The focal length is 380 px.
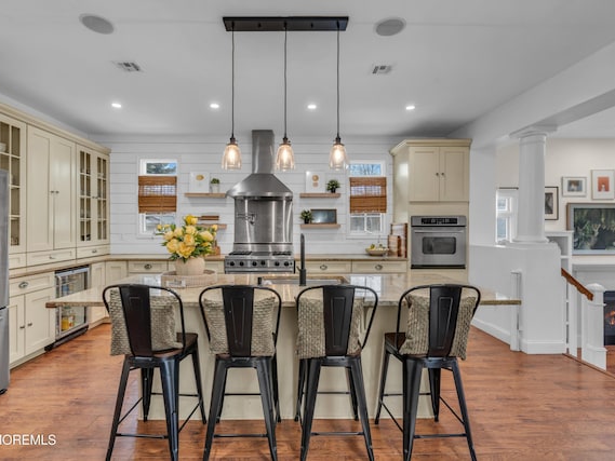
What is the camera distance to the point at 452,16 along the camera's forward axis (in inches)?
98.1

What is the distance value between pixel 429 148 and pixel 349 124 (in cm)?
107

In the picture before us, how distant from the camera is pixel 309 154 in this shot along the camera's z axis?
5.64 m

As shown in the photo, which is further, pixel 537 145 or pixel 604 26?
pixel 537 145

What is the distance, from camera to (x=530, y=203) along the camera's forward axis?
4109mm

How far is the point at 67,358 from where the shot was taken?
3680mm

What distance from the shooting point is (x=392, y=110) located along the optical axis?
14.5 feet

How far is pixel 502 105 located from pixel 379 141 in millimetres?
1763

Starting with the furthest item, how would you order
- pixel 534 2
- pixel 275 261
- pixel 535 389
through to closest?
pixel 275 261 > pixel 535 389 > pixel 534 2

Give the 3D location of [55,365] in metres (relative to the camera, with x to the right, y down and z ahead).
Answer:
(-2.35, 1.26, 3.50)

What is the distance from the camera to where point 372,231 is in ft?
18.9

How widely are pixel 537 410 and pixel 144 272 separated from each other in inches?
173

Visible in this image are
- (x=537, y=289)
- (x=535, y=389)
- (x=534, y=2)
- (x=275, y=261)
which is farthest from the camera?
(x=275, y=261)

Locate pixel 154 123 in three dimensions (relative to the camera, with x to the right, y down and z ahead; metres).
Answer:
(-1.98, -1.38, 4.89)

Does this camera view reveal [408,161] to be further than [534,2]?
Yes

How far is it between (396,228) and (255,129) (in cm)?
239

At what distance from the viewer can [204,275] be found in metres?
2.62

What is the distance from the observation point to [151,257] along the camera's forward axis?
511 centimetres

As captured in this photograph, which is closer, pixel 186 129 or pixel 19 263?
pixel 19 263

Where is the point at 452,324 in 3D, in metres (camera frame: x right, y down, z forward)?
(0.75, 0.49, 2.02)

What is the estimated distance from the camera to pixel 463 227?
505 cm

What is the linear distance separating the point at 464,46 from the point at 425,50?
0.28 metres

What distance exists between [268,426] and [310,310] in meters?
0.65
